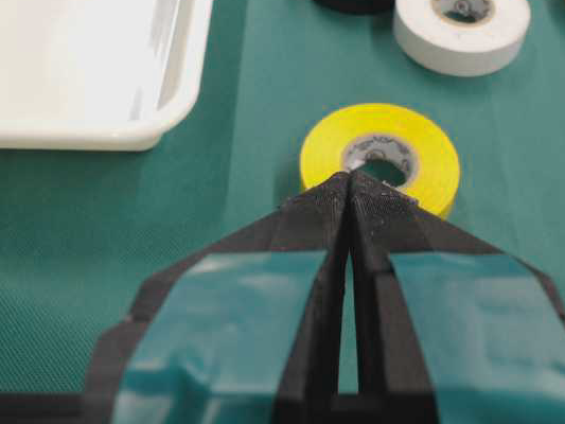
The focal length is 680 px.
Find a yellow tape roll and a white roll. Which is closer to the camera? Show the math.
Yellow tape roll: pixel (362, 133), depth: about 33.3 cm
White roll: pixel (462, 16), depth: about 40.9 cm
Compare the depths: 33.3 < 40.9
Answer: yellow tape roll
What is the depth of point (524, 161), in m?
0.35
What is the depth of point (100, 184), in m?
0.32
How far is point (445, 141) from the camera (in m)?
0.33
